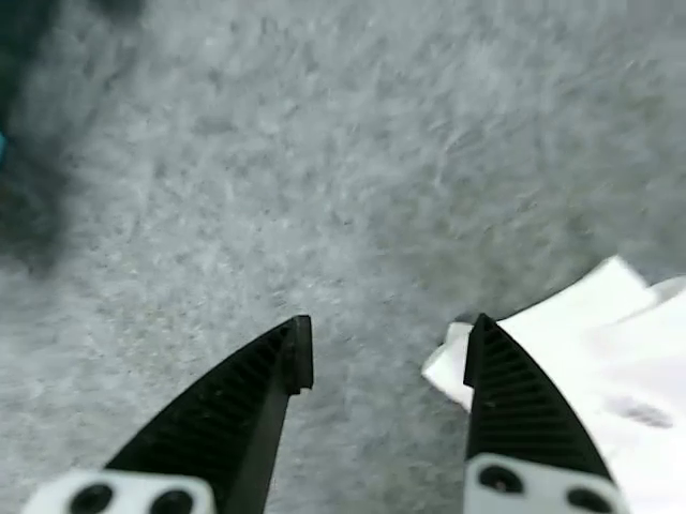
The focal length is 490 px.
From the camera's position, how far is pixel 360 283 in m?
0.162

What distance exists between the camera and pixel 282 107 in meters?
0.141

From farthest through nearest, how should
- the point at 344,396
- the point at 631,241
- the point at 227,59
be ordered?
1. the point at 344,396
2. the point at 631,241
3. the point at 227,59

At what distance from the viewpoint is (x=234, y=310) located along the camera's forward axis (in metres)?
0.166

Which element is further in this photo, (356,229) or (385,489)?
(385,489)

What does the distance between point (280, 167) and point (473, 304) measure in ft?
0.260

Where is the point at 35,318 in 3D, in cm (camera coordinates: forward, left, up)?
(16.6, 9.9, -2.3)

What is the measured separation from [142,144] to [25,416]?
0.375ft

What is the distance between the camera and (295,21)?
13.4cm

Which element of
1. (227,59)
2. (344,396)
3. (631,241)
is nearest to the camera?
(227,59)

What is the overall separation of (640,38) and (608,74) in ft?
0.041

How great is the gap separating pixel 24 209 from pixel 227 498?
0.121 metres

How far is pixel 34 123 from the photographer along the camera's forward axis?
14.2cm

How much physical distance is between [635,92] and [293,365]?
125 mm

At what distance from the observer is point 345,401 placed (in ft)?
0.590

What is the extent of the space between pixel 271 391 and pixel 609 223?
120 mm

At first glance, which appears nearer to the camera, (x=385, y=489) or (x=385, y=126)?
(x=385, y=126)

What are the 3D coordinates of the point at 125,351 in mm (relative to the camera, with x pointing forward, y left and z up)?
(171, 71, -35)

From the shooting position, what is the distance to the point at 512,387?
0.099m

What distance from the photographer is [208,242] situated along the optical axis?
157mm

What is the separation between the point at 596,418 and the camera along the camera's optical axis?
177mm

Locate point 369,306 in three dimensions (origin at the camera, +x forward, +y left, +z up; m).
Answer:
(0.166, -0.013, -0.019)

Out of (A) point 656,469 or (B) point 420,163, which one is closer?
(B) point 420,163
